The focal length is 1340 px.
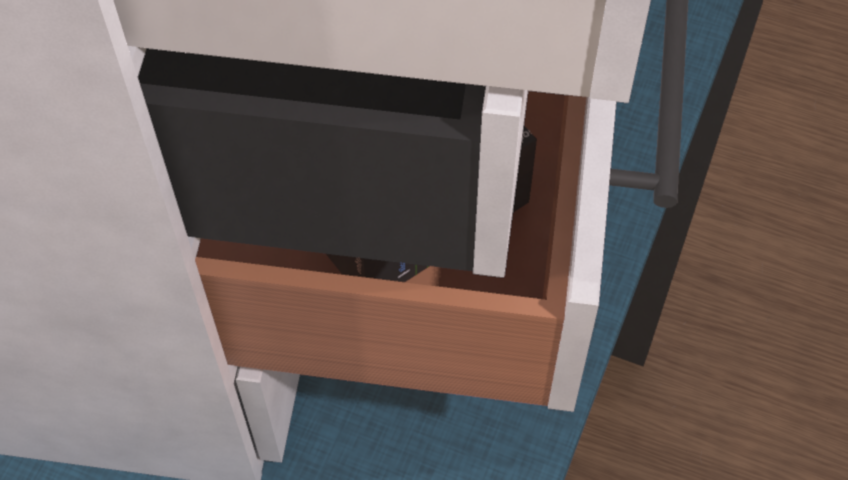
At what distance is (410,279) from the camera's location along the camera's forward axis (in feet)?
2.159

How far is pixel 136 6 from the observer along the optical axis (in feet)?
1.347

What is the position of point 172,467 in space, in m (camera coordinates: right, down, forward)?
(-0.138, 0.124, 0.733)

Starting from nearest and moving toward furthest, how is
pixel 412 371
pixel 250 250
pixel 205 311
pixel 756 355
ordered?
pixel 205 311 → pixel 412 371 → pixel 250 250 → pixel 756 355

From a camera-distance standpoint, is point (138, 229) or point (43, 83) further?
point (138, 229)

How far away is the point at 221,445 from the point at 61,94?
0.303 metres

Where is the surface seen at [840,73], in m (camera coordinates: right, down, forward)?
(0.608, -0.243, 1.954)

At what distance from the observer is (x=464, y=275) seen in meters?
0.659

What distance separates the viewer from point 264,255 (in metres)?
0.665

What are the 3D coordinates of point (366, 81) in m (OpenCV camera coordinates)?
(-0.024, -0.067, 0.568)

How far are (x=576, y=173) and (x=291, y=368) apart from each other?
16.4cm

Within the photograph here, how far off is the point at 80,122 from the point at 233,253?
0.228 meters

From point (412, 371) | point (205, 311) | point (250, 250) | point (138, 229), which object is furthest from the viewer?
point (250, 250)

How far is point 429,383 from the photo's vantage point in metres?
0.624

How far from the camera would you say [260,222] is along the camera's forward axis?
0.515 metres

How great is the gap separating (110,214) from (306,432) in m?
0.295

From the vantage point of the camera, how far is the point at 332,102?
1.846ft

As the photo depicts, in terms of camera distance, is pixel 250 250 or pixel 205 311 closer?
pixel 205 311

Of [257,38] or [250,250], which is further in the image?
[250,250]

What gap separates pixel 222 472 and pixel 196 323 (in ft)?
0.609

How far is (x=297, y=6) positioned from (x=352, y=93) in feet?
0.544

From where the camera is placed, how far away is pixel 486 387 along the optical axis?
619 millimetres

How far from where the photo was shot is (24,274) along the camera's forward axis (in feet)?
1.802
